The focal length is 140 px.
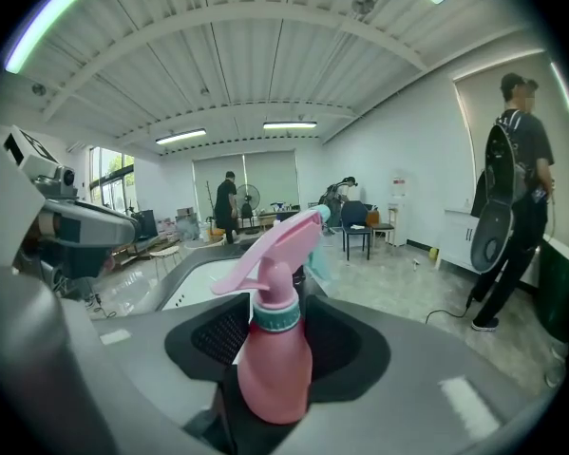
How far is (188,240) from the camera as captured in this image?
384.7cm

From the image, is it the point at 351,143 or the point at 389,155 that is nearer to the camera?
the point at 389,155

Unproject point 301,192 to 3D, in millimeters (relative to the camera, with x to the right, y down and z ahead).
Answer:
(553, -1134, 4530)

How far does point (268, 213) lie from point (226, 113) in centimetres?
290.3

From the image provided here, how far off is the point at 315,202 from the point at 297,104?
9.665 ft

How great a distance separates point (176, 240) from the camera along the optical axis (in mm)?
3616

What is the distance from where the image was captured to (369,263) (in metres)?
1.774

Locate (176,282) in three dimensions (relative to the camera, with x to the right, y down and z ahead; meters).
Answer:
(-0.356, 0.183, 0.387)

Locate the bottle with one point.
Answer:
(275, 368)

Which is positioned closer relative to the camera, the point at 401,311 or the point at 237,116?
the point at 401,311

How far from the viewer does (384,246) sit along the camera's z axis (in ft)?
7.189

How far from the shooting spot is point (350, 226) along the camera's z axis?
6.983 feet

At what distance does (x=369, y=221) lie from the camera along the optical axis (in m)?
2.770

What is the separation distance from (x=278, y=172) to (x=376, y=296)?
13.501 feet

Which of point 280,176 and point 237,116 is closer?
point 237,116

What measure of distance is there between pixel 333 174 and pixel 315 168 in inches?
24.66

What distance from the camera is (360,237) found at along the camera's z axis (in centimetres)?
238.5

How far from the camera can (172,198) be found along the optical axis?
12.647 feet
